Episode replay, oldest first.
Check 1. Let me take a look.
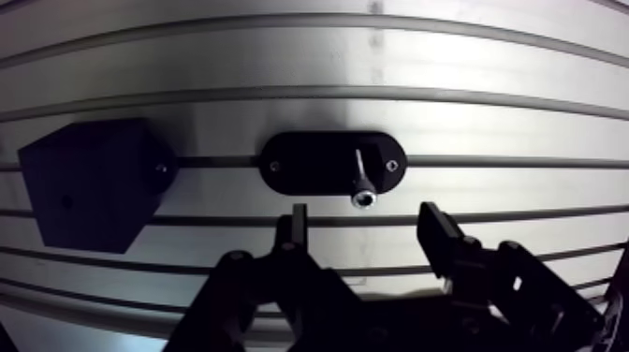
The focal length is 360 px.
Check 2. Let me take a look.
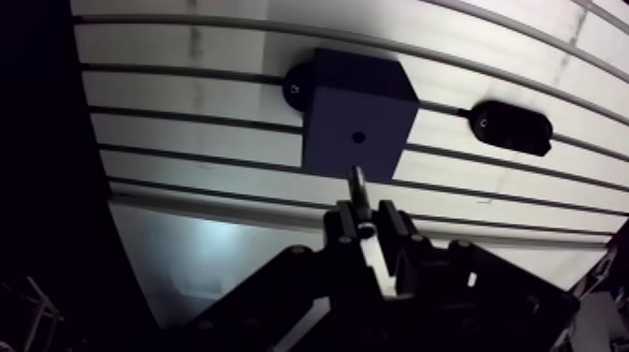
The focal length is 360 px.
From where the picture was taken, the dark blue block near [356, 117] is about 248 mm away.
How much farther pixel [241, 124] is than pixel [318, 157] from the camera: 69 mm.
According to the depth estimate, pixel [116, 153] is 366 mm from the camera.
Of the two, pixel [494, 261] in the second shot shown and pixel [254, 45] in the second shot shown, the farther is pixel [254, 45] in the second shot shown.
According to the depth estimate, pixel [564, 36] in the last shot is 250 mm from the camera.
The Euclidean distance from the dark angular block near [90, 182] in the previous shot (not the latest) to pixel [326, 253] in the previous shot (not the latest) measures 186 mm.
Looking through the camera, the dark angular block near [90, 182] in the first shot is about 193 mm away.
